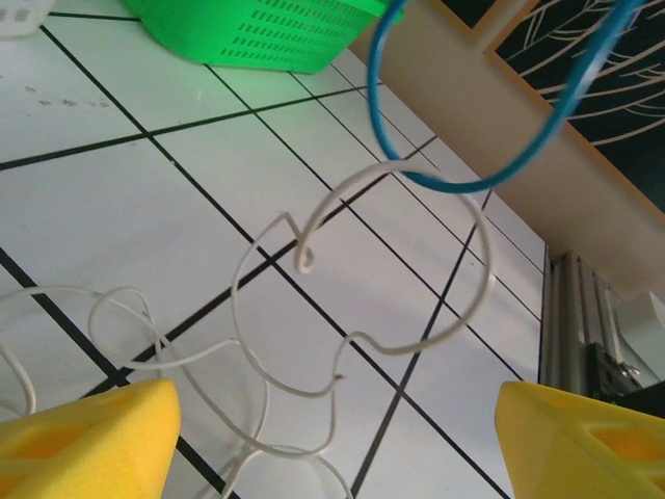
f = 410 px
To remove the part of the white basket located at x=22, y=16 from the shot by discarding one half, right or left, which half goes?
left
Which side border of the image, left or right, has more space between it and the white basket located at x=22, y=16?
right
